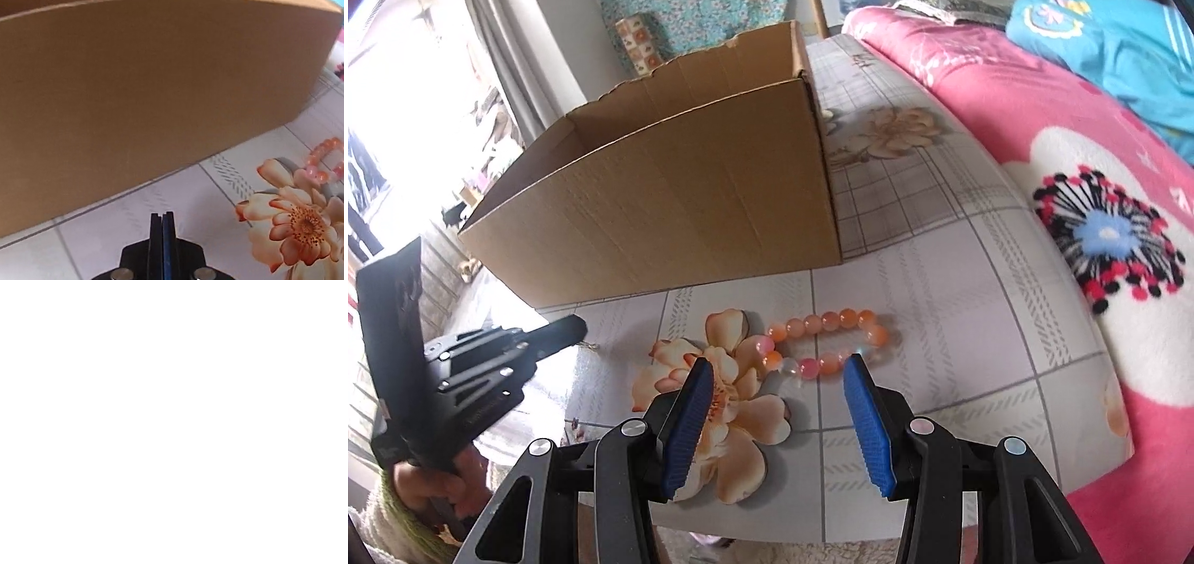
Is the spot at pixel [326, 178] at less than 10cm from the camera?

No

From the camera's point of view, is the cardboard box near [78, 108] or the spot at pixel [177, 176] farther away?

spot at pixel [177, 176]

The cardboard box near [78, 108] to the spot at pixel [333, 153], how far (cm)? Roughly is fine. Number only.

21

What's the depth of the spot at pixel [333, 153] in this frame (cm)? Roughly is fine. Number only.

21

depth from camera for the spot at pixel [72, 134]
(Unit: cm) Roughly is fine. Number only.

10

How far into the scene is the spot at pixel [274, 16], counting from the camera (cm)? Roughly is fine. Number only.

11

Please identify which of the spot at pixel [197, 124] and the spot at pixel [101, 146] is nearest the camera.

spot at pixel [101, 146]

The spot at pixel [72, 134] is how far from the spot at pixel [177, 176] (cm)? Roughly is fine. Number only.

9

